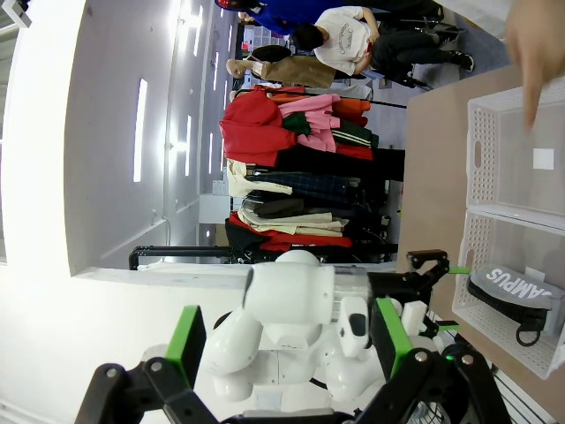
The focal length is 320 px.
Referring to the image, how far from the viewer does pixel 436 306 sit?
0.752 metres

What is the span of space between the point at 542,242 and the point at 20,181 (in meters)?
2.507

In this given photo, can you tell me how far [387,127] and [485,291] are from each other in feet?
8.868

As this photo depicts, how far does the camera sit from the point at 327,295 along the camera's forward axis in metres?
0.420

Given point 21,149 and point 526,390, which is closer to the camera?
point 526,390

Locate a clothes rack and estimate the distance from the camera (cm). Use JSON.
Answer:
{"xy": [292, 151], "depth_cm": 184.4}

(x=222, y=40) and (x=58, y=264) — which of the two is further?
(x=222, y=40)

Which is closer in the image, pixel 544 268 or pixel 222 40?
pixel 544 268

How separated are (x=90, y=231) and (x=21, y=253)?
56.8 centimetres

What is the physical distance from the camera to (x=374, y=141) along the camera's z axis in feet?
6.188

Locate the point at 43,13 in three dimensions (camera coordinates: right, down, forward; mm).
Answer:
(-1667, -1416, 1432)

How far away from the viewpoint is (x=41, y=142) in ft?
5.252

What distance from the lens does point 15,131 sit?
1.552 metres

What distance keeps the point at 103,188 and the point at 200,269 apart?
1012 mm

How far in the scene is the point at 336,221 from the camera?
6.502 feet

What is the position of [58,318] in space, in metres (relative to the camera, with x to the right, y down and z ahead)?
(-1.572, 0.711, 1.780)

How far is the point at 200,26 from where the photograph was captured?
446.9 centimetres

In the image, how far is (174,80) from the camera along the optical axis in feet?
12.181
